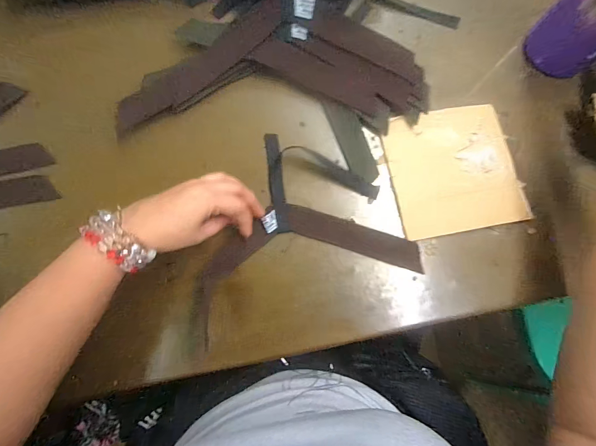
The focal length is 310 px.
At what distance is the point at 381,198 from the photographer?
382mm

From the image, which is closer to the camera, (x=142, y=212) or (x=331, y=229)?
(x=142, y=212)

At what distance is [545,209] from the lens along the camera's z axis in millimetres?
384

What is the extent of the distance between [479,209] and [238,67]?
0.35 meters

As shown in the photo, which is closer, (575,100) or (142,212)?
(142,212)

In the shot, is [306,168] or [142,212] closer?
[142,212]

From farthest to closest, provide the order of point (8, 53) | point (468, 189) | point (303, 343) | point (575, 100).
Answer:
1. point (8, 53)
2. point (575, 100)
3. point (468, 189)
4. point (303, 343)

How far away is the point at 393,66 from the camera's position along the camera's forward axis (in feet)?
1.25

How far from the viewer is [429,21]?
1.435ft

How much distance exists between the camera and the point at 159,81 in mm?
383

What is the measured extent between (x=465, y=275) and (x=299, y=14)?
1.215 ft

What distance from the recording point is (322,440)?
0.671 feet

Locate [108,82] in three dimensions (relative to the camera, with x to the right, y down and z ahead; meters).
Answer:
(-0.245, -0.182, 0.402)

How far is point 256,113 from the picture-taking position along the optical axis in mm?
397

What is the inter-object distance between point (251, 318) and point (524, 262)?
13.03 inches

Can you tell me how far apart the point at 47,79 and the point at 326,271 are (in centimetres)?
41.7

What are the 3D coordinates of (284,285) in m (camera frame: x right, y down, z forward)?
(-0.015, 0.073, 0.363)

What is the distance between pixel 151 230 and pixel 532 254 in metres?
0.42

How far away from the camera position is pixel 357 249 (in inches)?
14.57

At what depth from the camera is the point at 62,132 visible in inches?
15.06

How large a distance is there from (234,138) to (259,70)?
0.09 m

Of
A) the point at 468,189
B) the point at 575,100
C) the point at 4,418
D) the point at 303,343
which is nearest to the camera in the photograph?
the point at 4,418

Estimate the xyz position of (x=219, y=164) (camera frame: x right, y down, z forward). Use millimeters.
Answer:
(-98, -73, 391)
